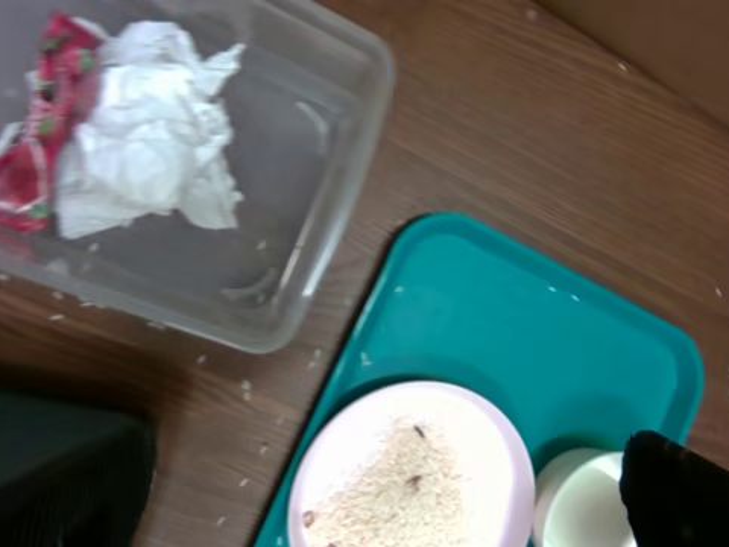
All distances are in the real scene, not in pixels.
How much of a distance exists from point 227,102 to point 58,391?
0.742ft

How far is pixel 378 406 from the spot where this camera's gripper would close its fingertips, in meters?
0.278

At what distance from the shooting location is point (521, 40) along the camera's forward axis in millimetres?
401

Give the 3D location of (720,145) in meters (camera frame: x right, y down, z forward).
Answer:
(0.331, -0.119, 0.438)

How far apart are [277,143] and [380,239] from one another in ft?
0.337

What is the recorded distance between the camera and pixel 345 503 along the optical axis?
0.364m

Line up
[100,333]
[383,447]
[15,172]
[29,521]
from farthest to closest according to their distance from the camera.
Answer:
[383,447] → [100,333] → [15,172] → [29,521]

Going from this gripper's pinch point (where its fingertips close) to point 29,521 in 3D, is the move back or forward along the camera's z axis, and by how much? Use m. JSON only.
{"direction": "back", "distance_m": 0.029}

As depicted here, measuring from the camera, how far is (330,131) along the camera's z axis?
14.43 inches

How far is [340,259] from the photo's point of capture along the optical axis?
14.63 inches

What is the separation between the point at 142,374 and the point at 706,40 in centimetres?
48.2

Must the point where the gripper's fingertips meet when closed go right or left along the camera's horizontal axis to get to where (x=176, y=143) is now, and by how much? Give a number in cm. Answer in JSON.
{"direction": "left", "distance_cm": 11.8}

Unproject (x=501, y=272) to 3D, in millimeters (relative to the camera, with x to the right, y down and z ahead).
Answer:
(111, -1, 393)

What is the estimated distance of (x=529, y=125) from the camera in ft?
1.318

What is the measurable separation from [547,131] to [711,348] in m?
0.252

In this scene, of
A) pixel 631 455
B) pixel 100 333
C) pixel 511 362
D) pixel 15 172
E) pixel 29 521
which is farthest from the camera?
pixel 511 362

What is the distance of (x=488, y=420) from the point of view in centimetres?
37.5

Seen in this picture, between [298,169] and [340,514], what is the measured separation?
255 millimetres

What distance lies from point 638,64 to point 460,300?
0.262 metres

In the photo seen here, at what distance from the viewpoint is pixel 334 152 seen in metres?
0.368

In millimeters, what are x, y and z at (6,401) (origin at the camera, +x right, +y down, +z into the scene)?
(-230, 83, 326)

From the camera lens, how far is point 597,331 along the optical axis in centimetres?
40.9

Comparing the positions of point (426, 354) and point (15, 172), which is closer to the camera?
point (15, 172)

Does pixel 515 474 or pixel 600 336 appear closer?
pixel 515 474

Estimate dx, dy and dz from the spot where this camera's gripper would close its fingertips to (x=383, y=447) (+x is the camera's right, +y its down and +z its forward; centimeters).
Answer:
(1.1, 9.6, 27.4)

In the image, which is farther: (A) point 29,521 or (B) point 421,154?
(B) point 421,154

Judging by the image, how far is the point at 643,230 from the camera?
1.383 ft
